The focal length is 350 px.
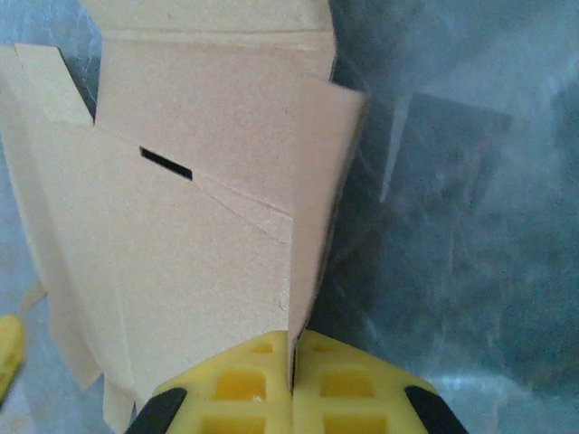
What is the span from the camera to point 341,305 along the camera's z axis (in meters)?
0.116

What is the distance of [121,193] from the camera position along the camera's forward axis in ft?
0.646

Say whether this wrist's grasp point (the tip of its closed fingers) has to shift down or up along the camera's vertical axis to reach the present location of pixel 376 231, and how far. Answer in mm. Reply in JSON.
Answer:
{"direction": "up", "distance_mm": 30}

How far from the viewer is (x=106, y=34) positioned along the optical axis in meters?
0.175

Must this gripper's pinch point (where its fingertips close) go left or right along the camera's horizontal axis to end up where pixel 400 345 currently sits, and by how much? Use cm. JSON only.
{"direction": "right", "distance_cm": 3.1}

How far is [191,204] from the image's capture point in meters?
0.154

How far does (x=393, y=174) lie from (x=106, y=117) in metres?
0.166

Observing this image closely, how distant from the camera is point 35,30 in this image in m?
0.246

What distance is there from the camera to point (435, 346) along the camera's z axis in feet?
0.319

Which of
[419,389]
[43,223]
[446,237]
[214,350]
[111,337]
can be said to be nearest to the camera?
[419,389]

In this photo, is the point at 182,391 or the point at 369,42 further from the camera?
the point at 369,42

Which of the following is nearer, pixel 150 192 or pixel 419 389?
pixel 419 389

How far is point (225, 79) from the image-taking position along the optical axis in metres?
0.126

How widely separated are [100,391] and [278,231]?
28.5 centimetres

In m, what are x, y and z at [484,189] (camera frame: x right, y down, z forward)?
(0.045, -0.006, 0.082)

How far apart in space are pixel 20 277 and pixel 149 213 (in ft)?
1.237

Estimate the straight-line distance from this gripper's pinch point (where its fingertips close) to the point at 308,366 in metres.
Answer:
0.023

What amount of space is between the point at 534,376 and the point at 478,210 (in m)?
0.041

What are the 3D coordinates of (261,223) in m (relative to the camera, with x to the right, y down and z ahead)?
(-0.012, 0.004, 0.128)

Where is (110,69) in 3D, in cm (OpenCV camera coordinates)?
(-9.3, -7.4, 17.9)

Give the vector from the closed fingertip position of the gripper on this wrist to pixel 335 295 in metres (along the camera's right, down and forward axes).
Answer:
(0.014, -0.008, 0.024)

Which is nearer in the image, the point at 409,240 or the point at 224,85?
the point at 409,240

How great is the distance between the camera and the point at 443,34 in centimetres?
8.1

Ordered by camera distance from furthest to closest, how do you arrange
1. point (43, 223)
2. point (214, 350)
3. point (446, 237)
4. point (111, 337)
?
1. point (43, 223)
2. point (111, 337)
3. point (214, 350)
4. point (446, 237)

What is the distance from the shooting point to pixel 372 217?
0.103 metres

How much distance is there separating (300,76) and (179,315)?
133 millimetres
